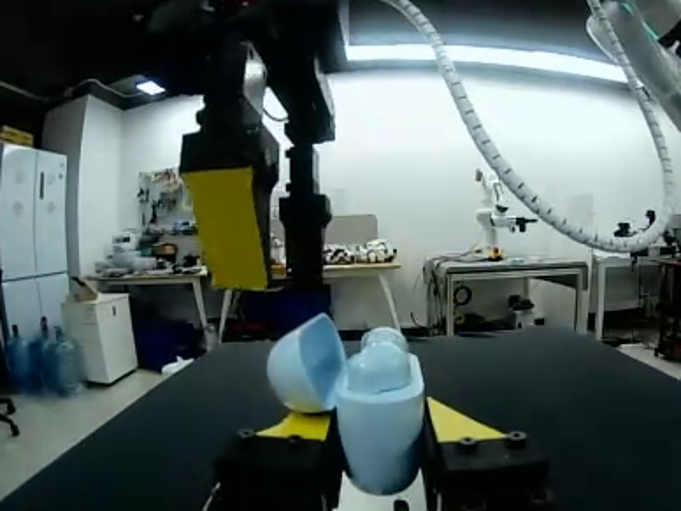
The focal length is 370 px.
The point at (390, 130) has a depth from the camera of 307 cm.
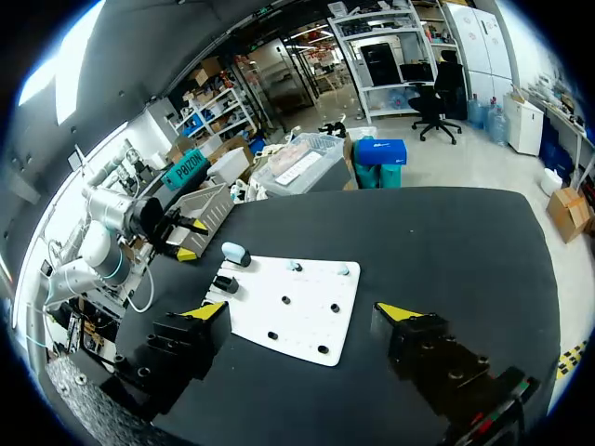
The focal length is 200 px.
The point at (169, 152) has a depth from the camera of 294 cm.
